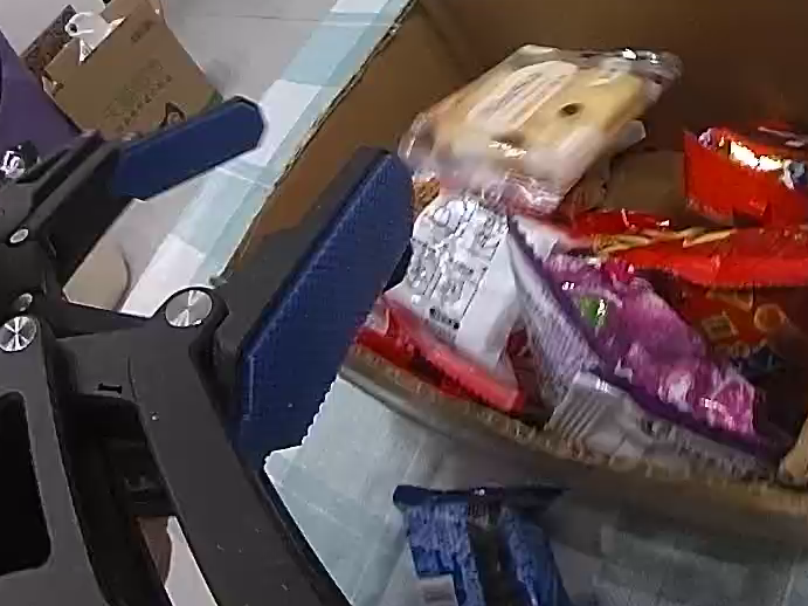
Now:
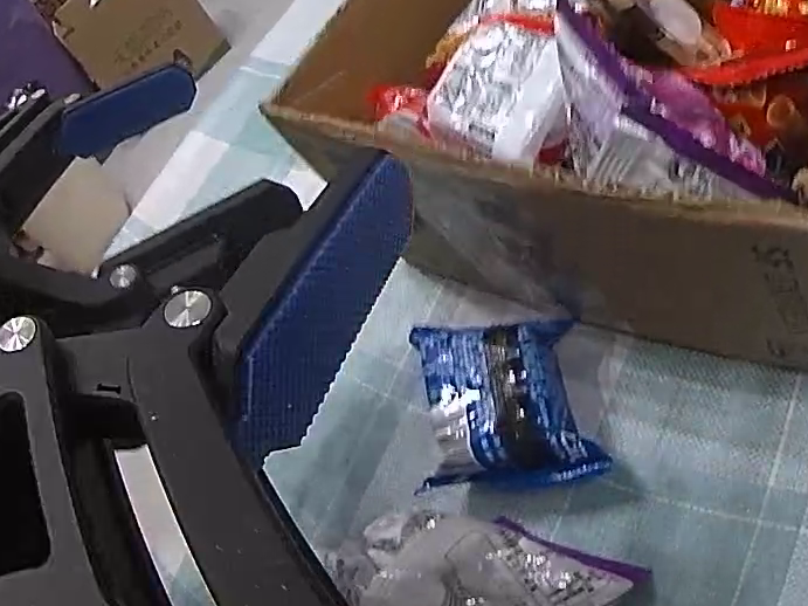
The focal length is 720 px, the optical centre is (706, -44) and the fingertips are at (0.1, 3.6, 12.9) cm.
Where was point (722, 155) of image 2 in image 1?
[700, 418]
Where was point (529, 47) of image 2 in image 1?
[490, 225]
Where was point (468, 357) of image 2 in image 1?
[452, 533]
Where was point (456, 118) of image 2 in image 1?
[416, 300]
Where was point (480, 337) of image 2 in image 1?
[463, 509]
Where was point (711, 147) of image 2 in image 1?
[689, 409]
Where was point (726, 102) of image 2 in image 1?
[708, 300]
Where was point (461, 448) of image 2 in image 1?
out of view
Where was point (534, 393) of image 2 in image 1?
[522, 575]
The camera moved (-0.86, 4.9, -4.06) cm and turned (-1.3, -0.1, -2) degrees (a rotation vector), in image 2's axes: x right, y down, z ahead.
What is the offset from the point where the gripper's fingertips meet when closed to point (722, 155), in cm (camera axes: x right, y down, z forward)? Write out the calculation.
Match in image 1: (700, 418)
Lens distortion: too large to triangulate
Estimated depth ≈ 18.1 cm
Right of the camera = (x − centre x) × depth / focal length = (722 − 706) × 18.1 / 720 = 0.4 cm
Down from the camera = (y − centre y) × depth / focal length = (155 − (-44)) × 18.1 / 720 = 5.0 cm
Offset = (right, down, depth) − fingertips = (0.4, 5.0, 18.1) − (0.1, 3.6, 12.9) = (0.3, 1.4, 5.2) cm
Would closing now pinch that exact spot? no
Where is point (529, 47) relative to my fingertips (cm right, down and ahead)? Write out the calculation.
Match in image 1: (490, 225)
Lens distortion: too large to triangulate
Estimated depth ≈ 27.2 cm
Right of the camera ≈ -6.9 cm
Down from the camera ≈ 3.5 cm
Offset = (right, down, depth) − fingertips = (-6.9, 3.5, 27.2) − (0.1, 3.6, 12.9) = (-7.0, -0.1, 14.3) cm
Would closing now pinch that exact spot? no
